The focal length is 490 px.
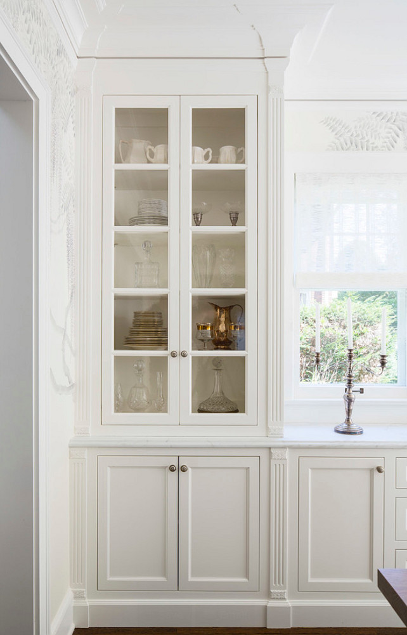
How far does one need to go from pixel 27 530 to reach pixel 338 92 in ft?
8.42

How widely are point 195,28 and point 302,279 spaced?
1330 millimetres

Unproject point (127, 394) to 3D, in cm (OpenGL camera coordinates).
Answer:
(-34, -35, -221)

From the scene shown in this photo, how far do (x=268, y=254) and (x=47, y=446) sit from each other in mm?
1218

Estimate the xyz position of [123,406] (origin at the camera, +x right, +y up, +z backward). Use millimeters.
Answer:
(-364, -406, -2207)

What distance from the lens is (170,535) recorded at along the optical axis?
84.8 inches

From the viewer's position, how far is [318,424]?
2666 mm

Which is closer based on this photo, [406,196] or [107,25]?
[107,25]

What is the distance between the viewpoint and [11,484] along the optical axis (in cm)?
170

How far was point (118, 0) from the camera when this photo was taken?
6.40ft

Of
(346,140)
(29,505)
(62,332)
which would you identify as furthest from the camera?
(346,140)

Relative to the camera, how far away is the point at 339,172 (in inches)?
106

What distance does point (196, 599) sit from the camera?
7.11 feet

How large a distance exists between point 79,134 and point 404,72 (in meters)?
1.68

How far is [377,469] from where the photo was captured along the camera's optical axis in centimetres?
218

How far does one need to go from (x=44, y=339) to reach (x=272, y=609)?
5.09 feet

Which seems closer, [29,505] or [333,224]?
[29,505]

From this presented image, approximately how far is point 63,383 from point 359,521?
1445mm

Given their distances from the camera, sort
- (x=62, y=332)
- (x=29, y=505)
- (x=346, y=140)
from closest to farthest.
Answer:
1. (x=29, y=505)
2. (x=62, y=332)
3. (x=346, y=140)

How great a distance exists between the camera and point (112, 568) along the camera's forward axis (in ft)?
7.10

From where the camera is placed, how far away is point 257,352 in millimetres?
2193

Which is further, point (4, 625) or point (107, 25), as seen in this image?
point (107, 25)

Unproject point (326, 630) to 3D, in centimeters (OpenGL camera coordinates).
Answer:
(55, -139, -216)
